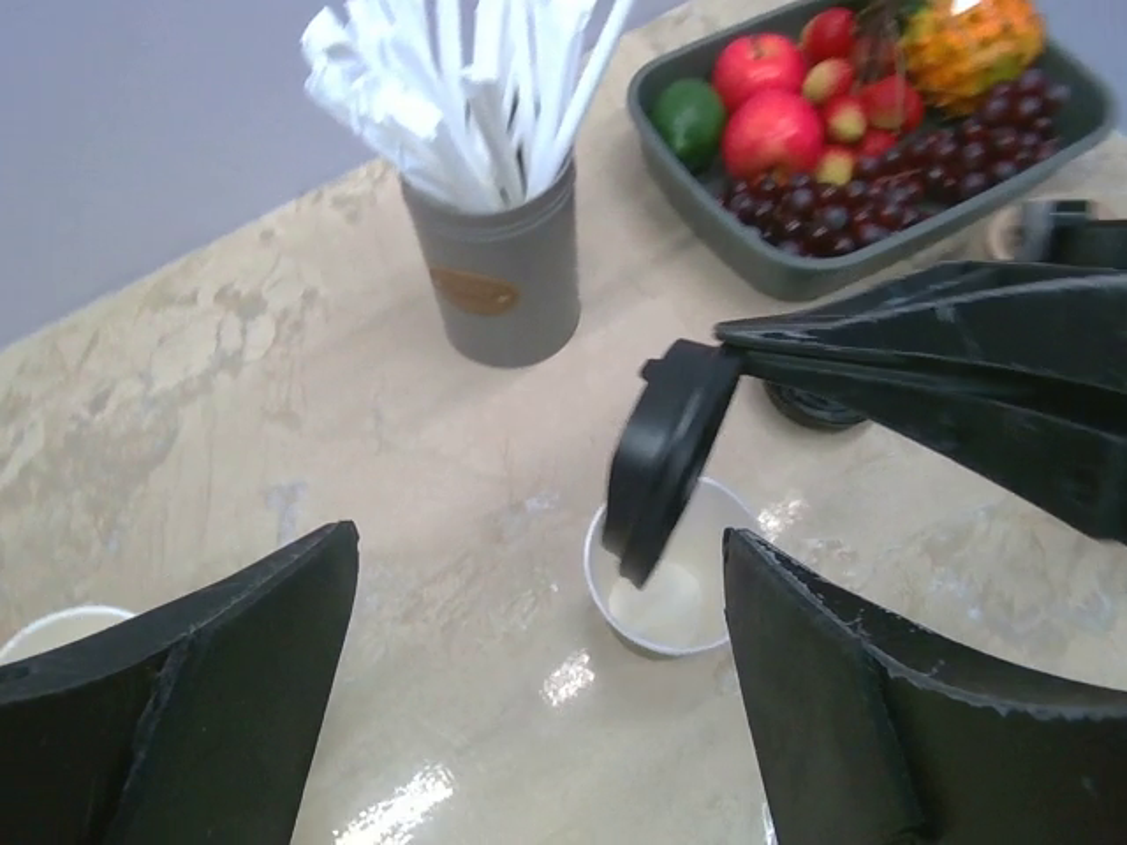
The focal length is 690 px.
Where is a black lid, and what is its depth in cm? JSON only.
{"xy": [671, 430], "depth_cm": 19.5}
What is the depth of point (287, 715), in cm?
11.0
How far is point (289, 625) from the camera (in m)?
0.110
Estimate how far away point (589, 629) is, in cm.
41.9
